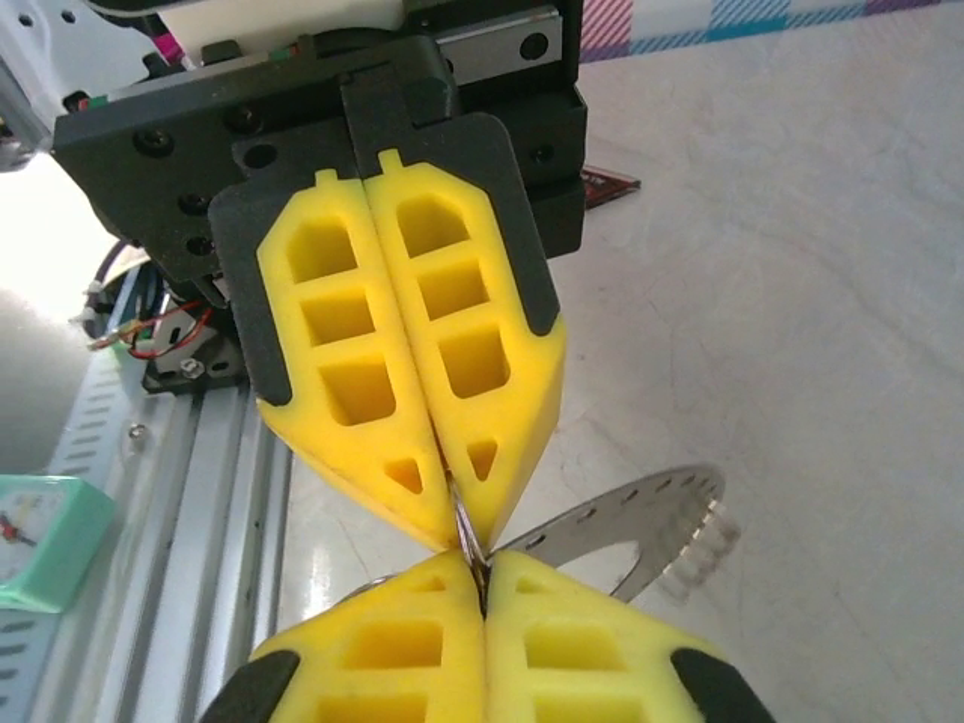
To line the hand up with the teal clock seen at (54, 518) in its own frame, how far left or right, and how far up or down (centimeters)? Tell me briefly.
Move 21.0 centimeters to the left and 12.5 centimeters down.
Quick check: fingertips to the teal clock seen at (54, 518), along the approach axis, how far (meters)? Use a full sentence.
Only counting the approach direction, the teal clock seen at (54, 518) is forward of the fingertip plane by 0.157 meters.
